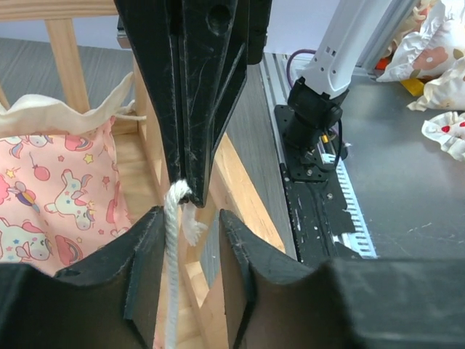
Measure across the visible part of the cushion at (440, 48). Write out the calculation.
Real span ~ 11.2 cm
Edge pixels: (424, 21), (451, 66)
Span in pixels = sqrt((451 - 424)**2 + (66 - 21)**2) = 52 px
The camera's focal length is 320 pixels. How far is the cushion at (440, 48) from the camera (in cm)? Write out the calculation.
Distance from the camera = focal length * real span / span in pixels = 320 * 11.2 / 52 = 68.9 cm
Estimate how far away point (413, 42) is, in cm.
68.6
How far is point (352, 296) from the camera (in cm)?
3.2
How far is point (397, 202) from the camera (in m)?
0.56
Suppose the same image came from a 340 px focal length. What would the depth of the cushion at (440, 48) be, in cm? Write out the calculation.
Distance from the camera = focal length * real span / span in pixels = 340 * 11.2 / 52 = 73.2 cm
